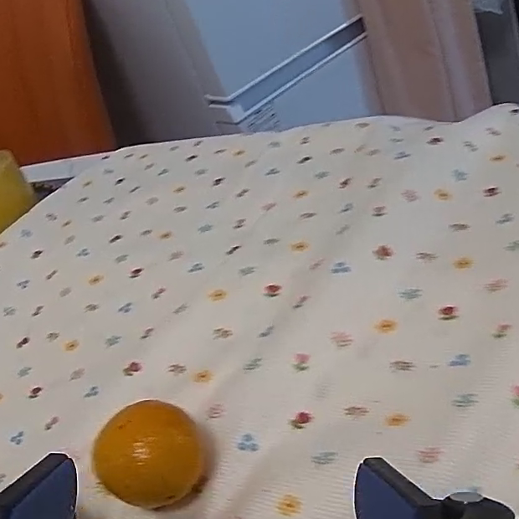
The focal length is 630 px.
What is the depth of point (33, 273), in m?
0.375
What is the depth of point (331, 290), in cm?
25.9
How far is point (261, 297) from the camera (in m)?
0.283
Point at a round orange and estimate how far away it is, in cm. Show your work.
Location: (148, 454)
Opposite edges: (128, 504), (177, 406)
Size in the image = √((177 − 128)² + (504 − 406)²) = 110 px
Physical size ≈ 3.8 cm
Depth = focal length × physical size / size in the image = 630 × 3.8 / 110 = 21.8 cm
